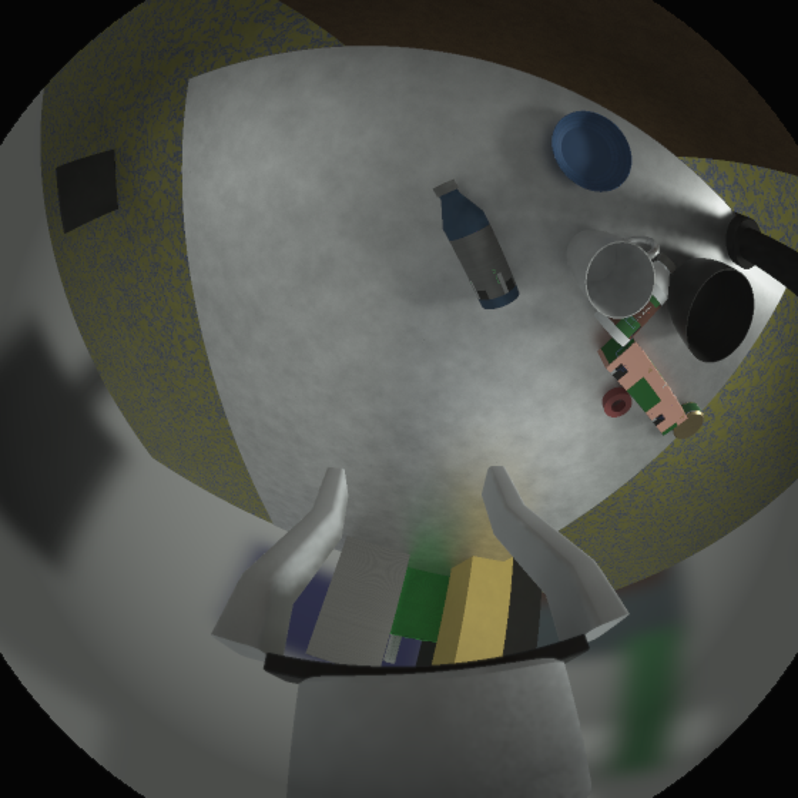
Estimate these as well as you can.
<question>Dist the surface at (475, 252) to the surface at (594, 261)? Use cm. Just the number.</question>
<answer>19</answer>
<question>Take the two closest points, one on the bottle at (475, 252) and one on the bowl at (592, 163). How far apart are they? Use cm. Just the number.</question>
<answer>12</answer>
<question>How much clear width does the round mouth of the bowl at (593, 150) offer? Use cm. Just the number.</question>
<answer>11</answer>
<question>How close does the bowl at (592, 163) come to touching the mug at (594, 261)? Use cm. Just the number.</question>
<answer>5</answer>
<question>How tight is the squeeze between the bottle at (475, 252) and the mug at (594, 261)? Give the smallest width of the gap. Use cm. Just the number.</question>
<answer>8</answer>
